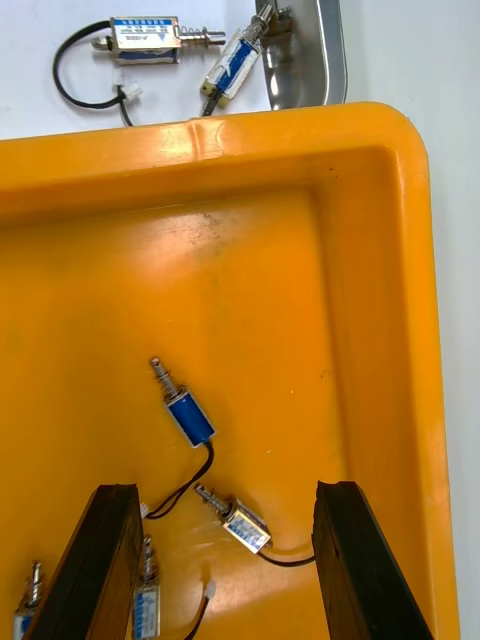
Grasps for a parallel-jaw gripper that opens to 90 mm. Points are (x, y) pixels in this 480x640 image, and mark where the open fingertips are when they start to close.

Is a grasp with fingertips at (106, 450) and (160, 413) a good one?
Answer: No

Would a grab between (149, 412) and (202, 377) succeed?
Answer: Yes

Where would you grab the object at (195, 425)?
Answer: [[148, 417], [207, 379]]

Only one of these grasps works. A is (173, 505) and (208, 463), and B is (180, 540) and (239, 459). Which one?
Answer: B

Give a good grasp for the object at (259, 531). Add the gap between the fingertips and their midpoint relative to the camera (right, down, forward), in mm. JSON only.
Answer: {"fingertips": [[207, 532], [249, 485]], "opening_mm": 37, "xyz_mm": [-1, 116, 229]}

